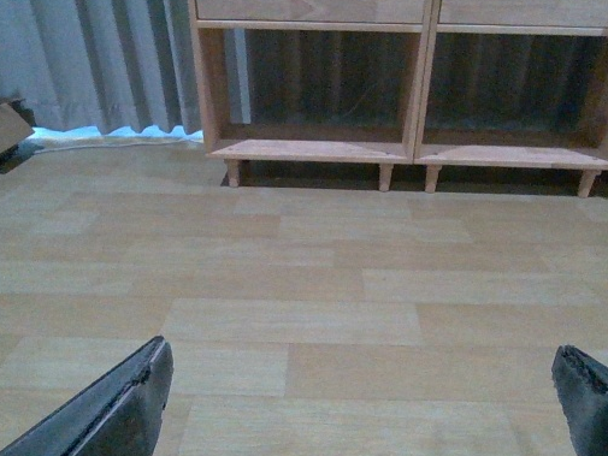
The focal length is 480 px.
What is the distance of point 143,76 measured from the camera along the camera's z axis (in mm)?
1816

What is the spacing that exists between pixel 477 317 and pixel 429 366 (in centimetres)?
17.7

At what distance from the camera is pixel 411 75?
4.671 ft

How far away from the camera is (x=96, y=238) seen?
3.871 ft

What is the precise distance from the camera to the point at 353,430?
68.6 cm

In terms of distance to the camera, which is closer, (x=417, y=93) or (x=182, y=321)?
(x=182, y=321)

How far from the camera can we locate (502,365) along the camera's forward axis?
2.628ft

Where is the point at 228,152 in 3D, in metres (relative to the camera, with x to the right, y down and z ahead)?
(-0.229, -0.229, 1.483)

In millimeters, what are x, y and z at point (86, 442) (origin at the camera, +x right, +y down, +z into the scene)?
(-33, 32, 70)

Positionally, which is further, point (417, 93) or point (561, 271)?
point (417, 93)

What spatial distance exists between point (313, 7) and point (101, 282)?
83.8 centimetres

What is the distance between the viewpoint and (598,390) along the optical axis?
0.273 ft

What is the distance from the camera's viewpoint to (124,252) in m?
1.121

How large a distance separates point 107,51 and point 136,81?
0.136 m

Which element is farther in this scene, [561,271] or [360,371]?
[561,271]

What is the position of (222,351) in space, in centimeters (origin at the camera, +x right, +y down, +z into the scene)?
(-14.3, 21.6, 83.1)

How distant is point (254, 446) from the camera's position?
26.12 inches

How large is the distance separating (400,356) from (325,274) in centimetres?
27.8

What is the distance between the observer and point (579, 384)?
0.089 m

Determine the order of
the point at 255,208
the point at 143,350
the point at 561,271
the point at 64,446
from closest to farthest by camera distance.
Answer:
the point at 64,446 → the point at 143,350 → the point at 561,271 → the point at 255,208

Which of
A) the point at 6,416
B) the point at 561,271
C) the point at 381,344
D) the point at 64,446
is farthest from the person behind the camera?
the point at 561,271

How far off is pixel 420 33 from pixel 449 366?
0.884m

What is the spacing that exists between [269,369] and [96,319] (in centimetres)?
35.6
